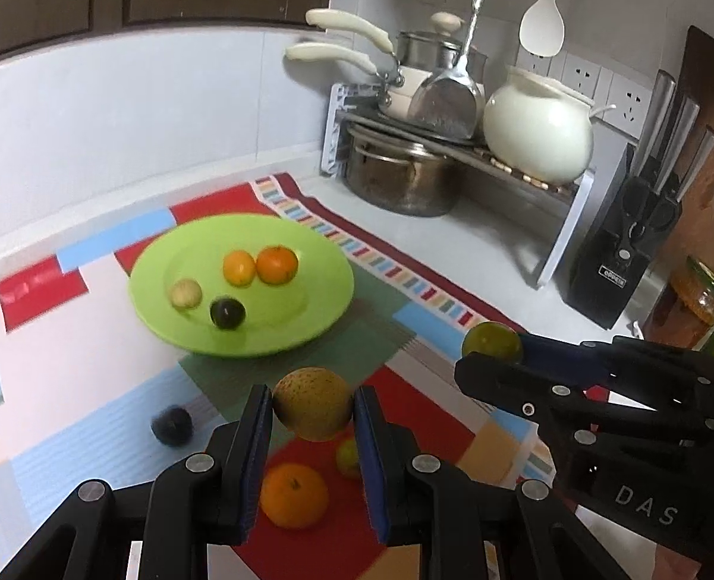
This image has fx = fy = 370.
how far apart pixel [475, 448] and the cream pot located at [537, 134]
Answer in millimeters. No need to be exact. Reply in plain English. About 346 mm apart.
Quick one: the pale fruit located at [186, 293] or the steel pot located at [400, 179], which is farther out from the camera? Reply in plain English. The steel pot sits farther back.
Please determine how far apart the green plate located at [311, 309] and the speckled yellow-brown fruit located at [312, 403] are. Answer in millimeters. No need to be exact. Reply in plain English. ~219 mm
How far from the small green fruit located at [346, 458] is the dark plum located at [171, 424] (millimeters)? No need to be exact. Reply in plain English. approx 115 mm
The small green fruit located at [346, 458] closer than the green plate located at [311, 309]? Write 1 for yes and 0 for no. 1
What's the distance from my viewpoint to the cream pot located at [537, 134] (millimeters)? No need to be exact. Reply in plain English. About 368 mm.
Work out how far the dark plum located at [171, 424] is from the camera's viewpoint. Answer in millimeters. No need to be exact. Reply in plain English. Roughly 202 mm.
